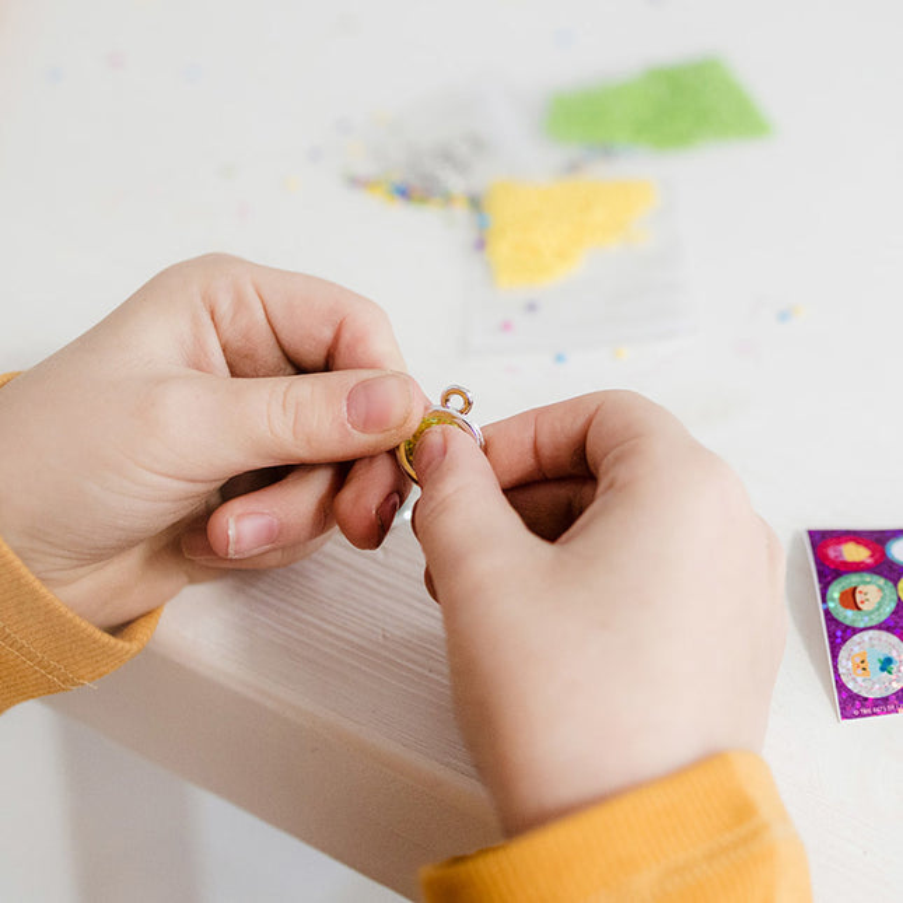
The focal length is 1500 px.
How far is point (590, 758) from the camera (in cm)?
22.4
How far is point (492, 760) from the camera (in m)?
0.23
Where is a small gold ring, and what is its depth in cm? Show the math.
Position in the image: (440, 419)
Opposite edges: (399, 465), (472, 396)
Size in pixels = sqrt((472 - 399)^2 + (465 - 396)^2) = 100 px
True size: about 1.9 cm
Depth = focal length * true size / size in pixels = 1500 * 1.9 / 100 = 28.5 cm
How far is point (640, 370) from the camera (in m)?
0.34
